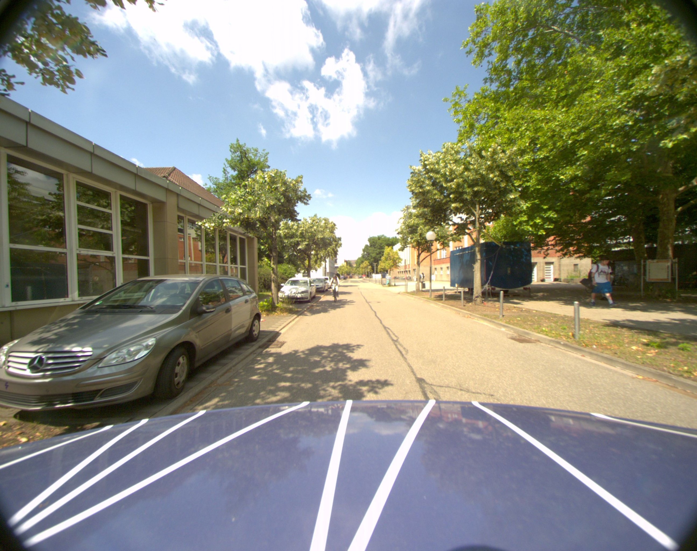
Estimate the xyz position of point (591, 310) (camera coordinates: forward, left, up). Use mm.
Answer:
(8575, -8458, -1124)

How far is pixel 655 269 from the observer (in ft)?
33.3

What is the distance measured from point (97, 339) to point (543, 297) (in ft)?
54.0

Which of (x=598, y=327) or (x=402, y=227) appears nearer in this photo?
(x=598, y=327)

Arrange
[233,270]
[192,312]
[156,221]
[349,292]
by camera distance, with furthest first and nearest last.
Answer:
[349,292]
[233,270]
[156,221]
[192,312]

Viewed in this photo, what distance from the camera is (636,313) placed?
25.4 feet

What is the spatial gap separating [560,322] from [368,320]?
5731mm

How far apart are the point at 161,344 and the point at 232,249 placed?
14252 millimetres

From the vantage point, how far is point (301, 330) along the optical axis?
7.80m

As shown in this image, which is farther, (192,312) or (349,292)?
(349,292)

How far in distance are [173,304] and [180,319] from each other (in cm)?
154

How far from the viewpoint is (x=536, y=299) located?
40.1ft

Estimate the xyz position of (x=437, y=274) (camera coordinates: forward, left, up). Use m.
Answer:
(46.23, -16.54, 0.71)

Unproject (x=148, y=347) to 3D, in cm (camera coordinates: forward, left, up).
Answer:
(293, 241, -82)

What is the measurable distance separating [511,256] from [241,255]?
15836mm

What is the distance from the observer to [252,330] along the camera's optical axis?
579cm

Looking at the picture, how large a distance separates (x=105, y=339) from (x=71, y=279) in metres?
4.83

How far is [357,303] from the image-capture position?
14.6 meters

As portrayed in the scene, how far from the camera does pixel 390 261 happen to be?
3281 cm

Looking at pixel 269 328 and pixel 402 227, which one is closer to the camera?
pixel 269 328

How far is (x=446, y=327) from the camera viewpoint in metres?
7.58

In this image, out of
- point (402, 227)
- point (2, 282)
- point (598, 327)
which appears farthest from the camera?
point (402, 227)

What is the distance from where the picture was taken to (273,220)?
8.47 m
